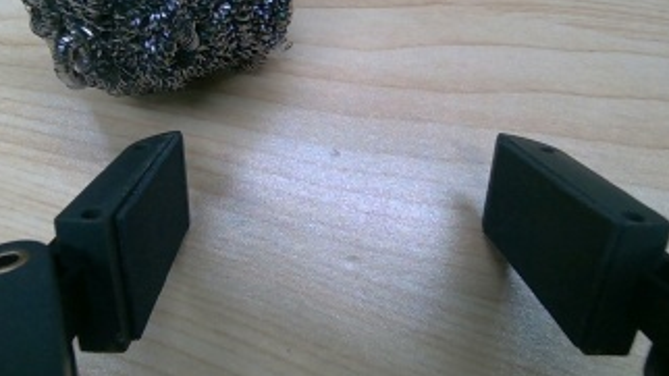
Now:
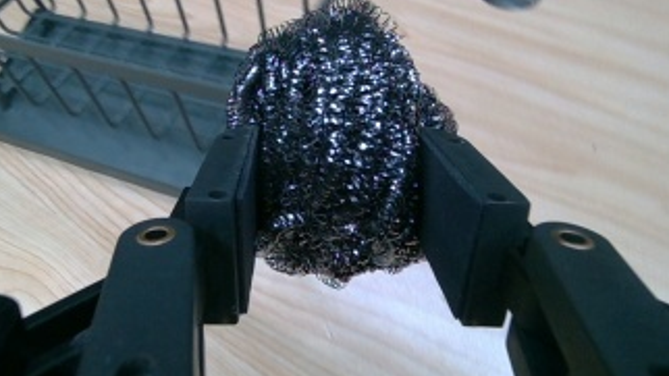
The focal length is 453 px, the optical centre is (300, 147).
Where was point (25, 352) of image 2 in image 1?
on the gripper
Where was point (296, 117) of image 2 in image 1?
moved
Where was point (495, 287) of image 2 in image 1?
on the gripper
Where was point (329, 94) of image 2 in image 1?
moved
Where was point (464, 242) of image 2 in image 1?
on the gripper
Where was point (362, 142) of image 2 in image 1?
moved
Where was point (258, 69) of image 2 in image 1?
moved
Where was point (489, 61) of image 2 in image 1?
out of view
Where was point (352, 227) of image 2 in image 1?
moved
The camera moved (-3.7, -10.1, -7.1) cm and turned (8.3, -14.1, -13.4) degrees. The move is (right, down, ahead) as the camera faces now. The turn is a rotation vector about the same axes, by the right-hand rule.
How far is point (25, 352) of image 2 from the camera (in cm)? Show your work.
In image 1: it moves with the camera, so can't triangulate
Depth by eye ≈ 5.9 cm
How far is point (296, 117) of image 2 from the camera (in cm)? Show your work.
In image 1: it moved, so can't triangulate
Depth by eye ≈ 9.4 cm
